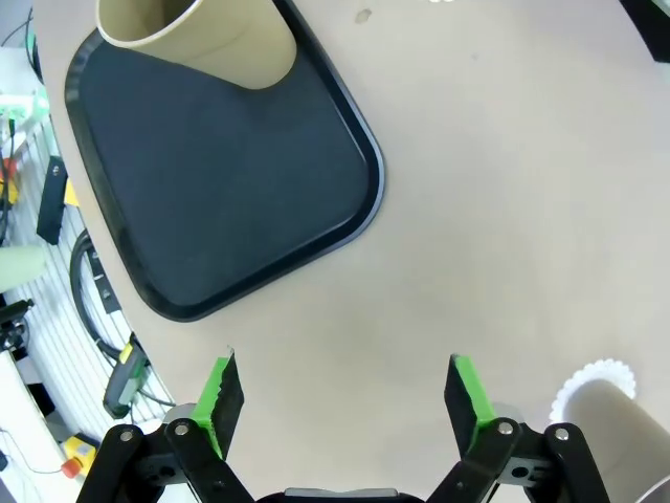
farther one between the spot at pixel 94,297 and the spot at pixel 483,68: the spot at pixel 94,297
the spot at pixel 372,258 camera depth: 30.5 cm
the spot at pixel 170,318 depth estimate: 33.8 cm
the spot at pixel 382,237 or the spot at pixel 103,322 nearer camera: the spot at pixel 382,237
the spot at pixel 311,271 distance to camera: 31.7 cm
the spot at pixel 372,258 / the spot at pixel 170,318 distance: 20.0 cm
